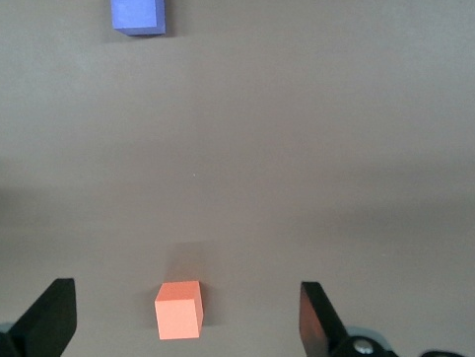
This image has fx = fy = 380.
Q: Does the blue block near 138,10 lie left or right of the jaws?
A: left
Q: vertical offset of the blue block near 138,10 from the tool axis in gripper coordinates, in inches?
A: up 8.0
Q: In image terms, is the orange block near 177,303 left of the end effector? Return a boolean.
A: true
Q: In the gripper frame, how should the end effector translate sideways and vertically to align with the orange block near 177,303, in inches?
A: left 1.7, down 8.4
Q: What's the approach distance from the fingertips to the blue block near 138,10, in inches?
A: 14.3
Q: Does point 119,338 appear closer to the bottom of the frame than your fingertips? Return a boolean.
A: true
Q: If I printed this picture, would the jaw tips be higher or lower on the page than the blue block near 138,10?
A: lower
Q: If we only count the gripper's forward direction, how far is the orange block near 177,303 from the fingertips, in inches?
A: 14.9
